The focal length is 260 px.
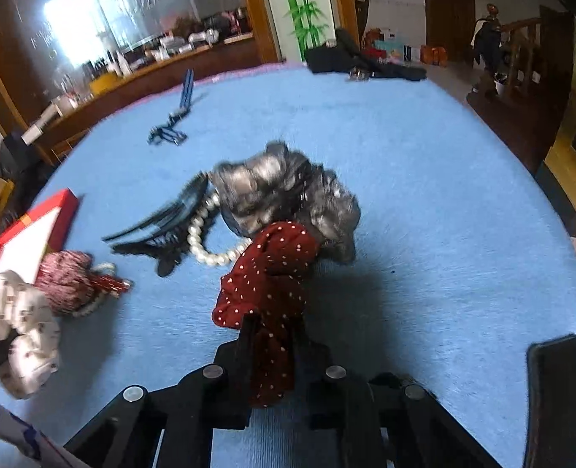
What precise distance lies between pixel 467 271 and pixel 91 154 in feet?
2.184

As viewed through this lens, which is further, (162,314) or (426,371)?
(162,314)

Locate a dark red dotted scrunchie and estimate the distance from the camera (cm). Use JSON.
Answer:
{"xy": [270, 276], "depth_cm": 13.1}

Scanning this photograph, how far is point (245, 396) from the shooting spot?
66mm

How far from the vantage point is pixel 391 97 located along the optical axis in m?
0.359

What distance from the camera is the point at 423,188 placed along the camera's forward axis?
0.722ft

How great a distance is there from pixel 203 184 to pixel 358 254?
143mm

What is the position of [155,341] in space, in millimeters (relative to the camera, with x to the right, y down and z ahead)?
(-98, 78, 162)

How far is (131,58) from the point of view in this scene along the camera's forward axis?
639 millimetres

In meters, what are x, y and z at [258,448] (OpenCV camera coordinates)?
(-0.014, 0.122, 0.110)

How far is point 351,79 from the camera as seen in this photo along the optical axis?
17.00 inches

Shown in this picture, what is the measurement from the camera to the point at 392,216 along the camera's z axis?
0.204 meters

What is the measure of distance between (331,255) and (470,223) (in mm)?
136

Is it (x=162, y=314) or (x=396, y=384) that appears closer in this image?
(x=396, y=384)

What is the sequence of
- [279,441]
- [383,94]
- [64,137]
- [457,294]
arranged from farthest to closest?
[64,137] > [383,94] > [457,294] > [279,441]

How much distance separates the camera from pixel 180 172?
294 millimetres

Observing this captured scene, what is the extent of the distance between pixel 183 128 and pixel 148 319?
332 millimetres

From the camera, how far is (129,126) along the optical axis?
0.469m
